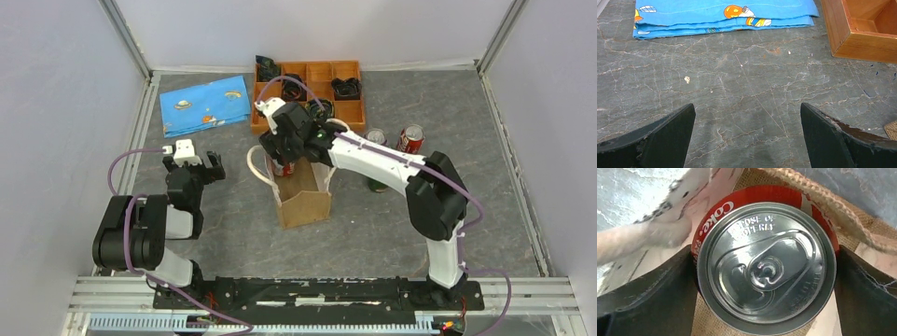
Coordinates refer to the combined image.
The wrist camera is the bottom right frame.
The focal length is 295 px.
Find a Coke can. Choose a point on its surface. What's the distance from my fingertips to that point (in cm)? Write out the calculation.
Where the fingertips would meet: at (766, 254), depth ≈ 14.9 cm
Coke can: at (755, 243), depth ≈ 11.5 cm
Ahead = object depth - fingertip depth = 11.5 - 14.9 = -3.4 cm
Right of the fingertips ≈ -0.4 cm
Down from the fingertips ≈ -0.9 cm
Total distance = sqrt(ahead^2 + right^2 + down^2) = sqrt((-3.4)^2 + (-0.4)^2 + (-0.9)^2) = 3.5 cm
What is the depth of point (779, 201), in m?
0.120
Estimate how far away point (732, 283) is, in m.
0.117
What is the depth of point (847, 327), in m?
0.121
